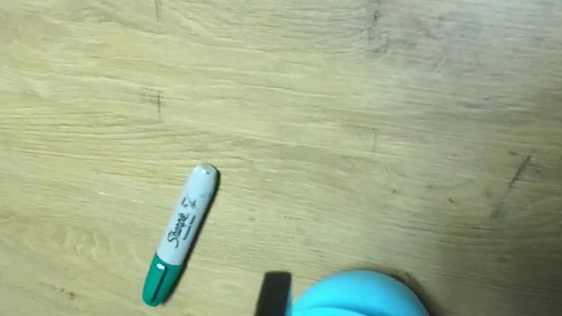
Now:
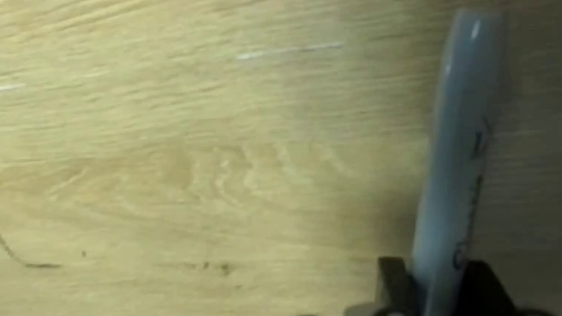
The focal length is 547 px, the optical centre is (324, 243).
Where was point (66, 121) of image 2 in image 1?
[10, 191]
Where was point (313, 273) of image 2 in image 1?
[117, 312]
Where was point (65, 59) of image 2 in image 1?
[19, 165]
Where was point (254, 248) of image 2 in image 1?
[89, 288]
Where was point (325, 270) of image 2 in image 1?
[123, 313]
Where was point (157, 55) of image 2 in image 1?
[62, 179]
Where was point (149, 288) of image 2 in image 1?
[27, 294]
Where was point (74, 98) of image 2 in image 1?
[17, 182]
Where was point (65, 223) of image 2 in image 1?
out of view
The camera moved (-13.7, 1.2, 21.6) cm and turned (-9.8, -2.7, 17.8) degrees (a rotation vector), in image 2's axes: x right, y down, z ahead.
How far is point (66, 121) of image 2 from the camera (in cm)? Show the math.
Match in image 1: (10, 191)
Lens distortion: small
With the camera's turn undone = (10, 191) rotated by (9.8, 2.7, -17.8) degrees = (23, 193)
Disparity in y = 193 - 121 = 72 px
Pixels from centre = 193 - 243 = -50 px
Depth = (focal length × move down - pixels from centre × move ahead) / disparity = (547 × 1.2 - (-50) × 21.6) / 72 = (656.4 - (-1080)) / 72 = 1736.4 / 72 = 24.1 cm
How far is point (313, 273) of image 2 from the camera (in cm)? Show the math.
Match in image 1: (117, 312)
Lens distortion: small
With the camera's turn undone = (117, 312) rotated by (9.8, 2.7, -17.8) degrees = (164, 273)
Disparity in x = 164 - 313 = -149 px
Pixels from centre = 164 - 324 = -160 px
Depth = (focal length × move right - pixels from centre × move ahead) / disparity = (547 × (-13.7) - (-160) × 21.6) / (-149) = (-7493.9 - (-3456)) / (-149) = -4037.9 / (-149) = 27.1 cm
